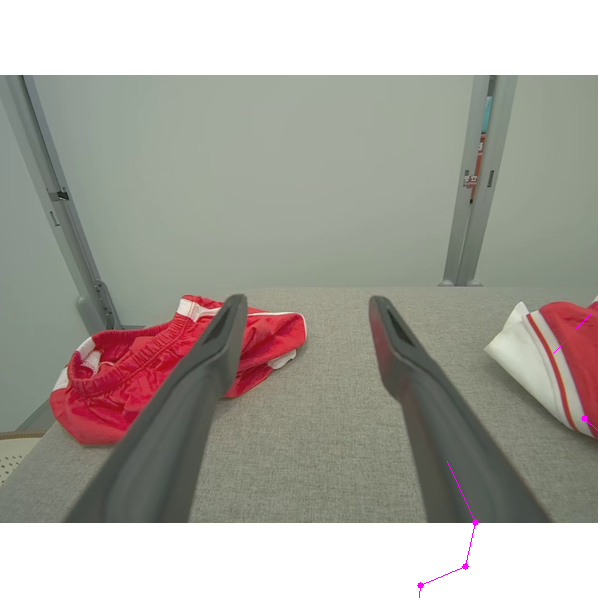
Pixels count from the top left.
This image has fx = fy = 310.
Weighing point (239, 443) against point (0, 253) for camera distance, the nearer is point (239, 443).
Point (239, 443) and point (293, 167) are 0.598 m apart.
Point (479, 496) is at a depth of 0.052 m.
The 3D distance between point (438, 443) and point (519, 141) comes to 0.772 m.
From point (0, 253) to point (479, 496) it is 0.813 m.
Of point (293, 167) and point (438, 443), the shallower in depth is point (438, 443).
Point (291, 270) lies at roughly 0.795 m from the camera.
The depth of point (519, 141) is 0.602 m.
